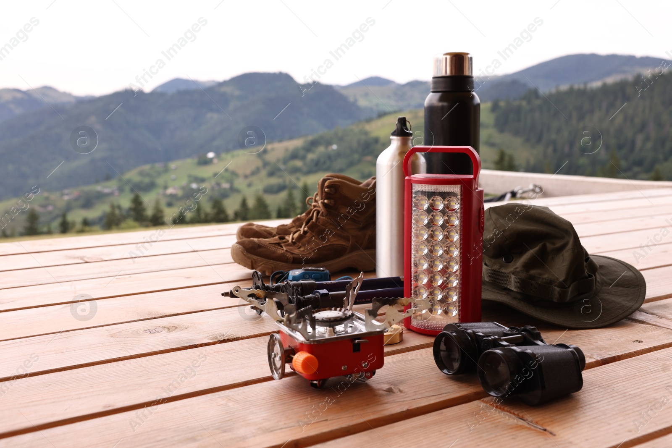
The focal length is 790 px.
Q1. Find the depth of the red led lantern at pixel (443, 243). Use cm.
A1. Around 100 centimetres.

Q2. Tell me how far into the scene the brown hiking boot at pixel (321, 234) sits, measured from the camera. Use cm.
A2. About 130 centimetres.

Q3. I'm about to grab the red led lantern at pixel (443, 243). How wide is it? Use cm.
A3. Around 10 centimetres across.

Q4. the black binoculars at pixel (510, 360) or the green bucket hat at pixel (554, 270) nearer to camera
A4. That's the black binoculars.

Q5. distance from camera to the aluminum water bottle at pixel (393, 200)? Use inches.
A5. 45 inches.

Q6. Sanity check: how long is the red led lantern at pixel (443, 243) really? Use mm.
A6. It's about 233 millimetres long.

